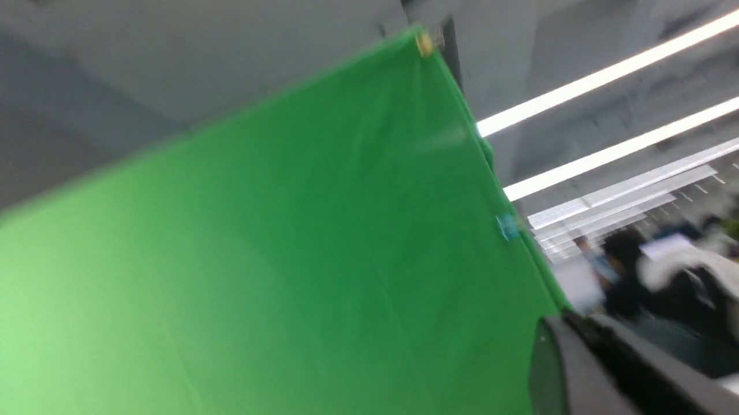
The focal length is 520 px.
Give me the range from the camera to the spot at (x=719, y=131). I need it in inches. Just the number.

133.9

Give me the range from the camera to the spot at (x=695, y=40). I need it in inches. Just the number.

104.1

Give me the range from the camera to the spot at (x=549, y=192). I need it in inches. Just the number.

148.3

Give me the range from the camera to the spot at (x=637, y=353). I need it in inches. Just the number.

3.6

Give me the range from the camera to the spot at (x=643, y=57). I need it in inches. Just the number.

107.5

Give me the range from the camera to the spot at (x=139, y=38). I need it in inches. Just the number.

60.0

